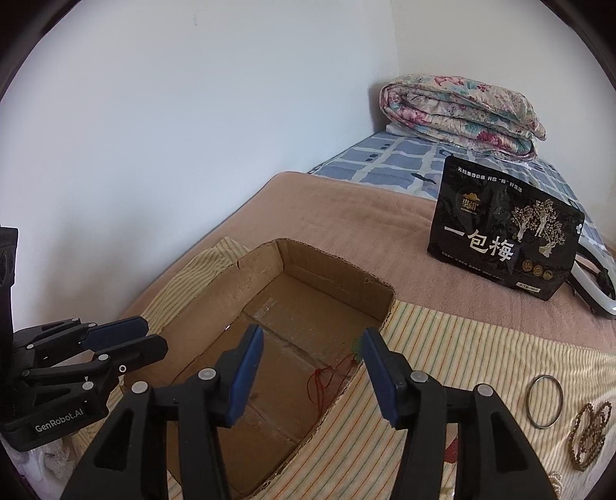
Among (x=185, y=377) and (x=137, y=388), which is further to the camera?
(x=185, y=377)

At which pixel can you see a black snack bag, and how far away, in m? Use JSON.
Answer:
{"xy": [508, 231], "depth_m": 0.231}

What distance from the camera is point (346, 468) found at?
152mm

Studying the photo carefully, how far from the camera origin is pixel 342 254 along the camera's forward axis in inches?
13.79

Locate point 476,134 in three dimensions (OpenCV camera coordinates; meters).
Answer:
(0.672, -0.538, 0.665)

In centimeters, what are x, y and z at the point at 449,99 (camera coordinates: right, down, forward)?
(55.4, -66.4, 63.4)

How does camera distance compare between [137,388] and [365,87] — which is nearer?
[137,388]

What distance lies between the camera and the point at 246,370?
87 mm

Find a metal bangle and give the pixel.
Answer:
[545,400]

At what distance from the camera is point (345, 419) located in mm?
188

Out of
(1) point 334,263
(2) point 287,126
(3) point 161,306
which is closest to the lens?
(1) point 334,263

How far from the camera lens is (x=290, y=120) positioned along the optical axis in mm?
526

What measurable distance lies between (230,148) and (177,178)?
0.431 feet

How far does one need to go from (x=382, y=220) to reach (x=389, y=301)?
0.22 m

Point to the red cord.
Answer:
[322, 381]

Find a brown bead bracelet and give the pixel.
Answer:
(589, 427)

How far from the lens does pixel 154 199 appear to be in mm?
334

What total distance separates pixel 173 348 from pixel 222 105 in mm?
431

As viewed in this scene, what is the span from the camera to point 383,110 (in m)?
0.81

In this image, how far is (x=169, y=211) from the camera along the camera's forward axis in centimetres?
36.7

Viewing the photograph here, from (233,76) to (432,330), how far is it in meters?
0.56
